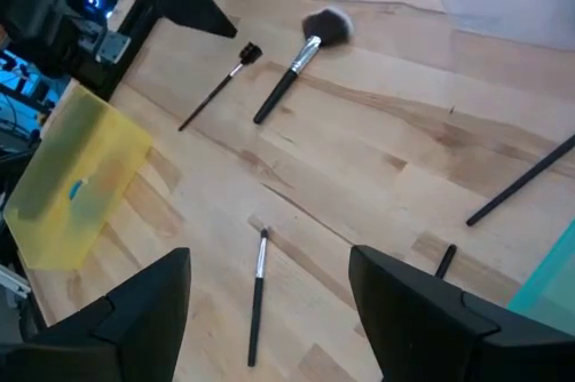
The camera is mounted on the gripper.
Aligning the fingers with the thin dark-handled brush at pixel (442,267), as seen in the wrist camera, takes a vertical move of 8.9 cm down.
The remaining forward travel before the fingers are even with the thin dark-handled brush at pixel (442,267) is 15.3 cm.
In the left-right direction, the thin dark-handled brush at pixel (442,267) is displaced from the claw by 14.2 cm right.
